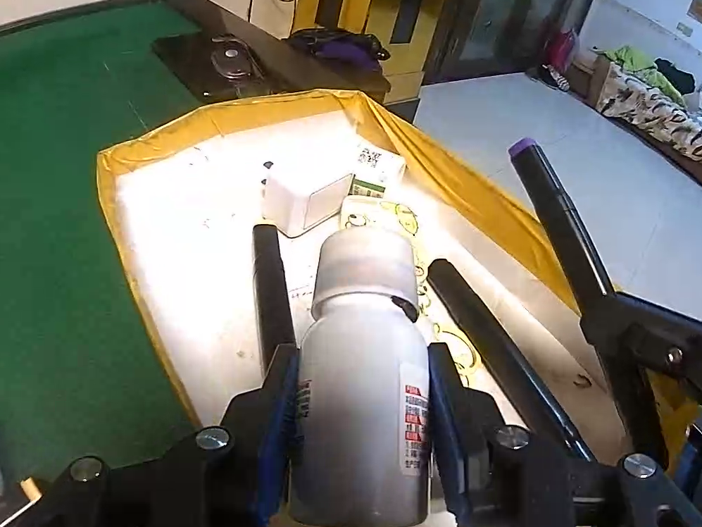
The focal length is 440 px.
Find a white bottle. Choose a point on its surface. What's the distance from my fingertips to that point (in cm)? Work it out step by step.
Where the fingertips would meet: pixel (358, 358), depth: about 13.1 cm
White bottle: pixel (360, 459), depth: about 8.3 cm
Forward = object depth - fingertip depth = 8.3 - 13.1 = -4.8 cm
Right of the fingertips: about 0.0 cm
Down from the fingertips: about 1.0 cm
Straight-line distance = sqrt(forward^2 + right^2 + down^2) = sqrt((-4.8)^2 + 0.0^2 + 1.0^2) = 4.9 cm
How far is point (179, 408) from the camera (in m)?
0.16
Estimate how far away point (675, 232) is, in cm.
214.0
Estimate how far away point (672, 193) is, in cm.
256.0
